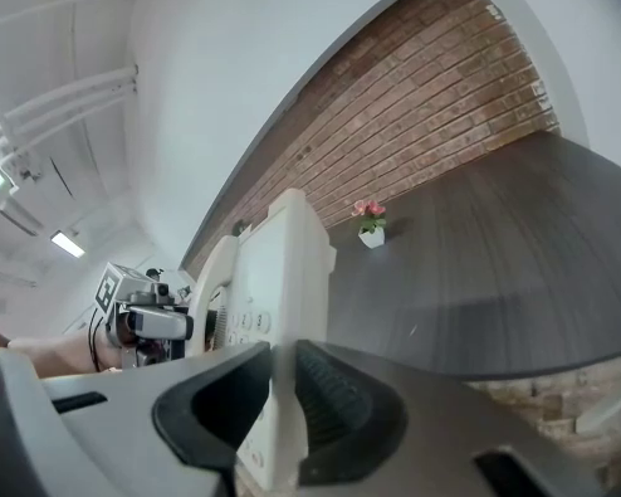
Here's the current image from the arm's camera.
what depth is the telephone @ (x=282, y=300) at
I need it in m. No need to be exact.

Roughly 0.12 metres.

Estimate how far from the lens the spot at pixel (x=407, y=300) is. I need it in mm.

Roughly 382 millimetres.

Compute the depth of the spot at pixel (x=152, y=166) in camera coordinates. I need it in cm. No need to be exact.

Roughly 158 centimetres.

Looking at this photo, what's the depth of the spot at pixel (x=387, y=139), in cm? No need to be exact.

Roughly 76 centimetres.

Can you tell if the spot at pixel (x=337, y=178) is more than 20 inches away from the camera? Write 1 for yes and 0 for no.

1

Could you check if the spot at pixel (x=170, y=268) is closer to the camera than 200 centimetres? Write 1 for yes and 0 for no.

0

